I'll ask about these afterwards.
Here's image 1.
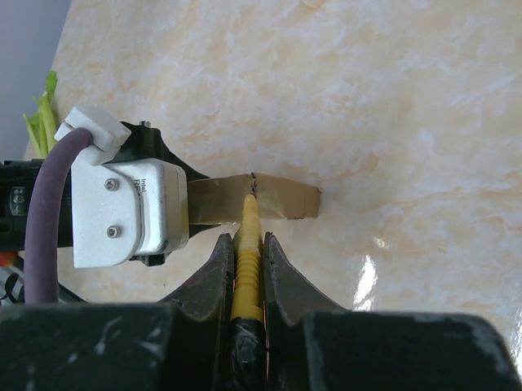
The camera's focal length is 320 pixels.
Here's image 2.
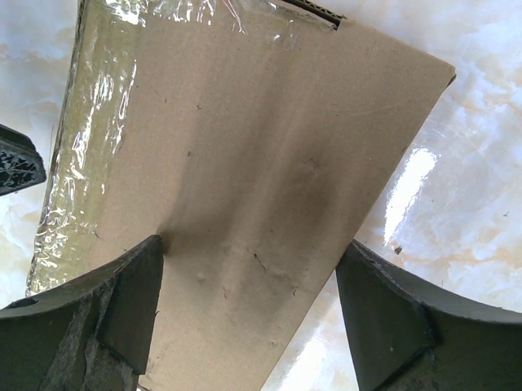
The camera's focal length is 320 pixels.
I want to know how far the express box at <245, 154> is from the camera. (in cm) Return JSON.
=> {"answer_cm": 12.4}
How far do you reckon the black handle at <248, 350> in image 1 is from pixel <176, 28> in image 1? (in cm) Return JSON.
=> {"answer_cm": 51.7}
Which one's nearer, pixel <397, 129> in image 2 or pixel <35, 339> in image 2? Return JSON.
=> {"answer": "pixel <35, 339> in image 2"}
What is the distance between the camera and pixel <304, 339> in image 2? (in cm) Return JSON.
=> {"answer_cm": 18.1}
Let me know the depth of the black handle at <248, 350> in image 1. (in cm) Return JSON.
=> {"answer_cm": 7.8}
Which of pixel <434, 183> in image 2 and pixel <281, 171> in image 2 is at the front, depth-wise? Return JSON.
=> {"answer": "pixel <281, 171> in image 2"}
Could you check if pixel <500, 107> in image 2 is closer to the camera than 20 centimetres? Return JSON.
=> {"answer": true}
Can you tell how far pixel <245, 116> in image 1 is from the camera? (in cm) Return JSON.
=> {"answer_cm": 39.1}
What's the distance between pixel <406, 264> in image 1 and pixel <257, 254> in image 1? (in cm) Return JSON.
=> {"answer_cm": 20.9}
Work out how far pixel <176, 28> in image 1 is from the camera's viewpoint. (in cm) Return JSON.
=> {"answer_cm": 48.3}
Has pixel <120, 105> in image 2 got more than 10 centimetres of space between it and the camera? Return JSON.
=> {"answer": true}
